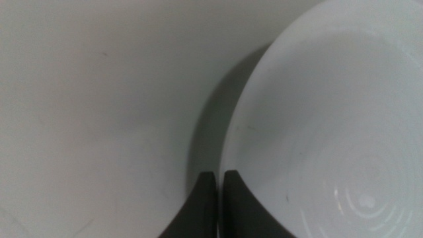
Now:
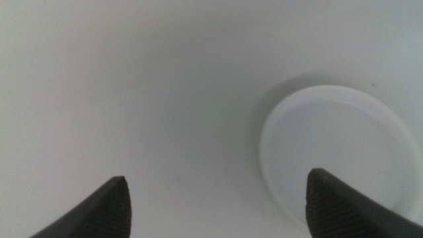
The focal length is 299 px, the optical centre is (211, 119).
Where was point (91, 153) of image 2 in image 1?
out of view
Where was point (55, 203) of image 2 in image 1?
out of view
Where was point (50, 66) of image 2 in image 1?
out of view
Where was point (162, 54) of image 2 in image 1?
out of view
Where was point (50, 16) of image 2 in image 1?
out of view
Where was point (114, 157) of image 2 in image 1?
out of view
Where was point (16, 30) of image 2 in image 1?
out of view
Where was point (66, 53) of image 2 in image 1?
out of view
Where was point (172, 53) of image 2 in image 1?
out of view
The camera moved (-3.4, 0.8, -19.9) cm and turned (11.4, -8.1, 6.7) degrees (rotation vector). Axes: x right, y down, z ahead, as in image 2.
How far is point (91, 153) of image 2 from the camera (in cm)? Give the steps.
Match in image 1: out of view, so can't triangulate
Estimated depth ~ 35.8 cm
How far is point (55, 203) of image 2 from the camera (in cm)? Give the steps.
Match in image 1: out of view, so can't triangulate
Estimated depth ~ 33.2 cm
